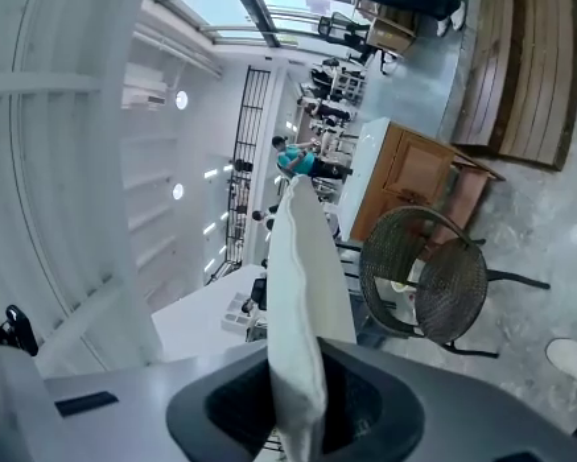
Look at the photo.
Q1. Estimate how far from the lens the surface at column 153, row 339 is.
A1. 97.4 in

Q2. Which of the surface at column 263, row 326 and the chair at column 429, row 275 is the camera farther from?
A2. the surface at column 263, row 326

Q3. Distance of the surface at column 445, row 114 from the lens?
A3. 37.3 in

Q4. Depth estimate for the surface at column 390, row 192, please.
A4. 33.3 in

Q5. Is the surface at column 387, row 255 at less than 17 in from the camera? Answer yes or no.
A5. no

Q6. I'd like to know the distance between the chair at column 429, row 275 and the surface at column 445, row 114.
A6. 41.0 in

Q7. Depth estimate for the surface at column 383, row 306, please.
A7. 33.1 in

